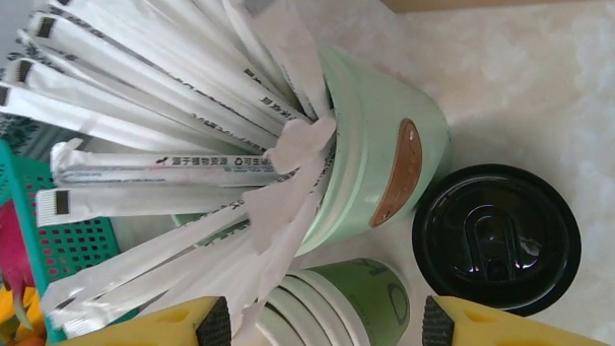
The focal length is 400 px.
Operator: Reading this image like a line of English text, which would you reach first, the pale green cup @ 376,131 or the coffee @ 496,237?
Robot: the pale green cup
Operator: Could the gripper sweep through the whole right half of the photo and hit the coffee @ 496,237?
Robot: yes
Operator: Suppose a haze effect is added that grows stronger toward the bottom of the picture; which of the coffee @ 496,237 or the pale green cup @ 376,131 looks hazier?
Robot: the coffee
